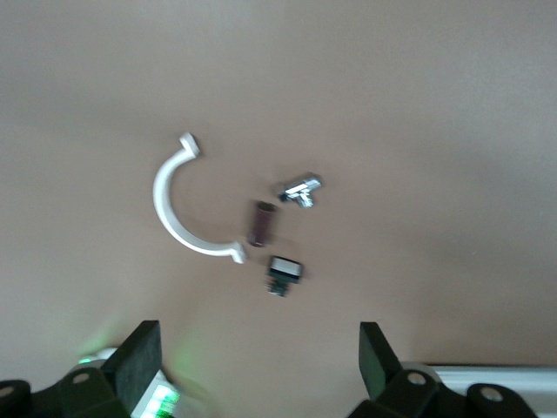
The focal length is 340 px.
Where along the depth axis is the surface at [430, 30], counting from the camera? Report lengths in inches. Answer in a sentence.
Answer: The z-distance from the camera to the surface at [430, 30] is 15.0 inches.
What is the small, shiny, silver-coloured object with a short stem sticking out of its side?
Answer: It looks like a small T-shaped metal fitting.
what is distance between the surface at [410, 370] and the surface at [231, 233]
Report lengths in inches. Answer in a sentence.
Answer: The real-world distance between the surface at [410, 370] and the surface at [231, 233] is approximately 16.6 inches.
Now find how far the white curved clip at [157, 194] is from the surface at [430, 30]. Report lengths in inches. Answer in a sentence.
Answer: The real-world distance between the surface at [430, 30] and the white curved clip at [157, 194] is approximately 16.0 inches.
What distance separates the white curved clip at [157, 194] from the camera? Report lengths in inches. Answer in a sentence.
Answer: The white curved clip at [157, 194] is at a depth of 19.1 inches.
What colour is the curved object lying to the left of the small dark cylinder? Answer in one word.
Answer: White
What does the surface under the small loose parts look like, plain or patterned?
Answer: Plain, with no pattern
